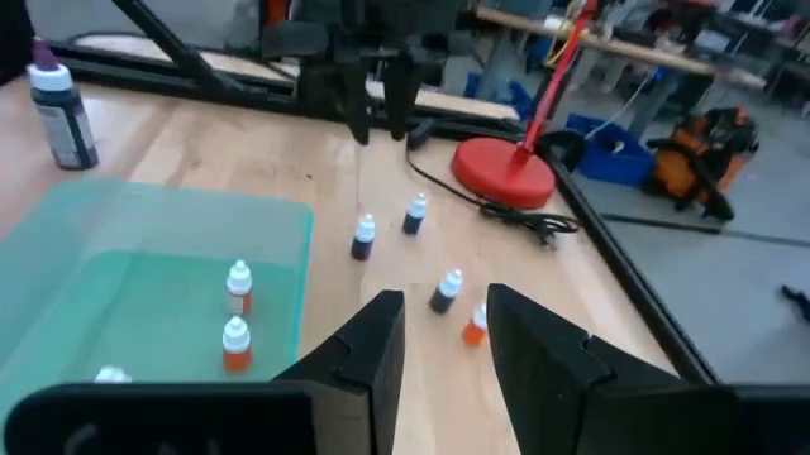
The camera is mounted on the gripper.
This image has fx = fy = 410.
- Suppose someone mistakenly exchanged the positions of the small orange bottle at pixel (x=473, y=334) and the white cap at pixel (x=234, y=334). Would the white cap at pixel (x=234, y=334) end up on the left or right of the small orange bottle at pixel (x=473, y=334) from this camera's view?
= right
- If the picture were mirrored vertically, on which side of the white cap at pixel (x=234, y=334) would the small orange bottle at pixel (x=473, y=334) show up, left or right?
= right
